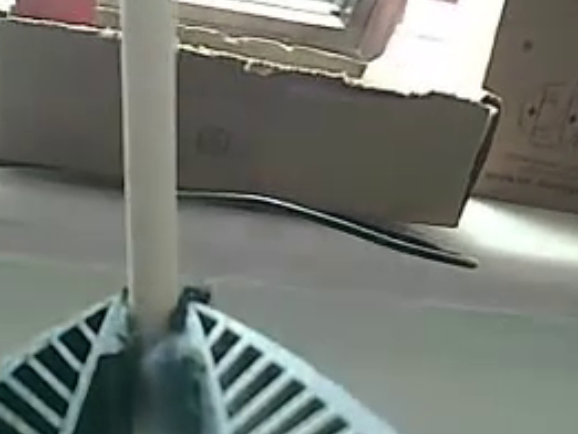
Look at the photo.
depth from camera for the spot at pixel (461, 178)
380 mm
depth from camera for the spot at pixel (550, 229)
452 mm
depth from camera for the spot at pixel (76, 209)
337 mm
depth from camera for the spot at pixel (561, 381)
451 mm
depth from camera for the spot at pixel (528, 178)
485 mm
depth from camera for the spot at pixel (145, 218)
138 mm
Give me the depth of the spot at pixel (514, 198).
488 mm
